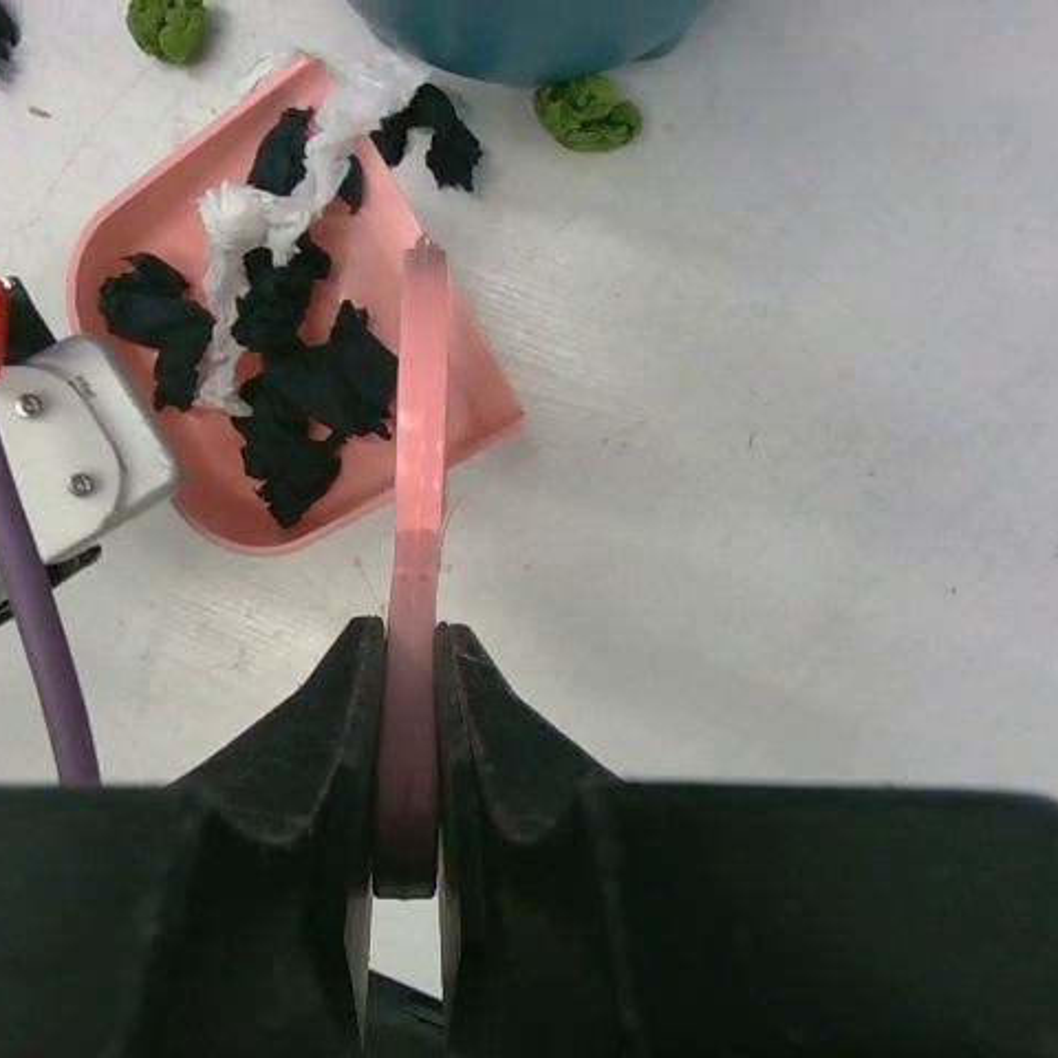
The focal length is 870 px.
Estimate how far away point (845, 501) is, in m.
0.39
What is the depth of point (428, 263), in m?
0.18
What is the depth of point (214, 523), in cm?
32.3
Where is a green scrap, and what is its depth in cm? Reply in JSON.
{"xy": [587, 115], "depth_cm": 36.4}
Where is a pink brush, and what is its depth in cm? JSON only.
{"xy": [404, 838], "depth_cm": 11.4}
